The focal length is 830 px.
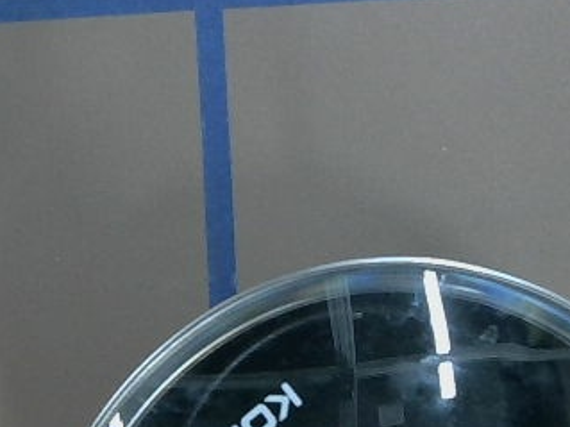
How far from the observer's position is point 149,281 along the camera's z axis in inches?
11.75

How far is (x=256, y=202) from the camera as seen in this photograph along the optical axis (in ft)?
0.984

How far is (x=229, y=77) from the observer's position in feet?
1.001

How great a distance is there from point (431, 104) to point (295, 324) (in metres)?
0.117

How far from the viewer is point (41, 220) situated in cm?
30.2

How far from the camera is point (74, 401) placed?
29.5cm

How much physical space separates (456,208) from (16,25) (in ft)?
0.567

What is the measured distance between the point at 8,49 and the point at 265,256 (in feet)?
0.394

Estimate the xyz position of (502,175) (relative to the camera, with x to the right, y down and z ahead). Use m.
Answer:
(0.079, -0.014, 0.297)

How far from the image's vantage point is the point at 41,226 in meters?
0.302

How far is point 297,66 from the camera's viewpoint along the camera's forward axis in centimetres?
30.4

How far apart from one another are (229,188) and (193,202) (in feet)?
0.045

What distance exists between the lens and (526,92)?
0.300 m

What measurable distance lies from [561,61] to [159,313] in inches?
6.76

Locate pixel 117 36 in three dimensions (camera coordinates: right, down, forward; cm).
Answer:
(-6.1, -6.4, 30.8)

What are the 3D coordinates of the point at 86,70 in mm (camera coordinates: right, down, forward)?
(-72, -52, 307)

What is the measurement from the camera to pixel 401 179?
0.980ft

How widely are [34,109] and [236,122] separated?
73 mm
